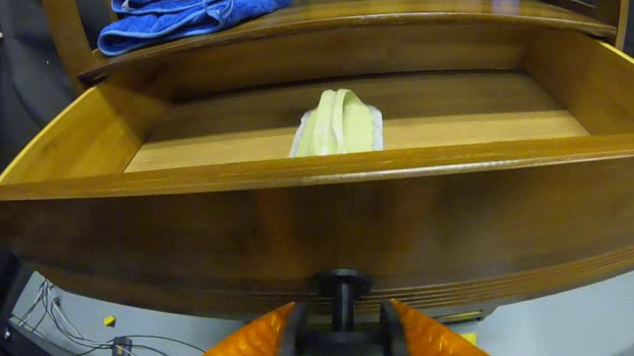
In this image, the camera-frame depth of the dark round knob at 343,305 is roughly 122mm.
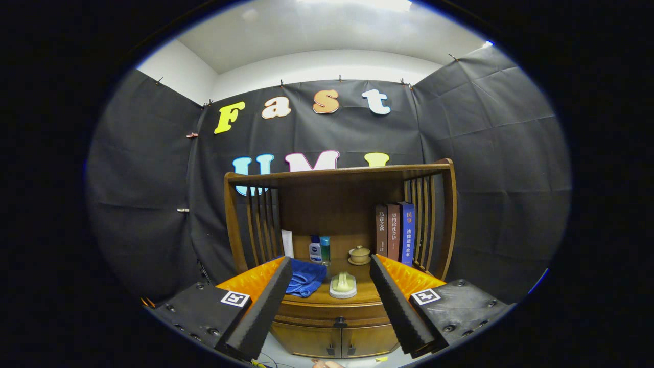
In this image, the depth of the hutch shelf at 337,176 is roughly 381mm.
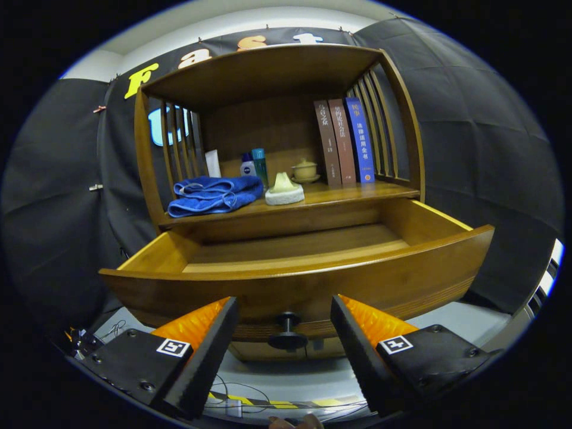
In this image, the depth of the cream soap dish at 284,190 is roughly 351mm.
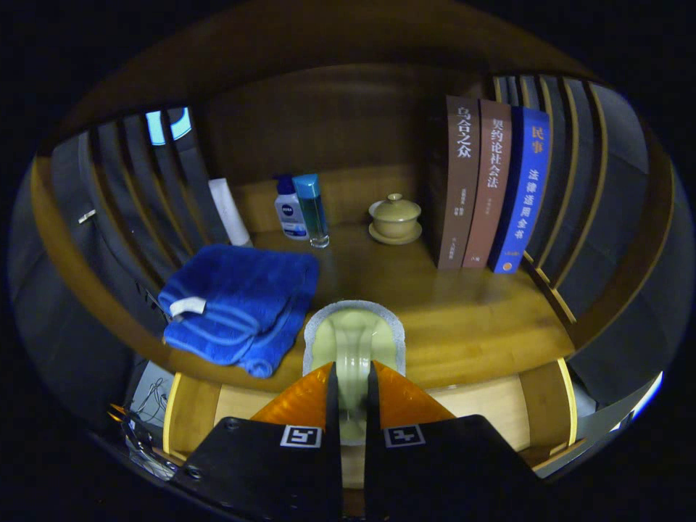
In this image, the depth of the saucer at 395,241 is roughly 368mm.
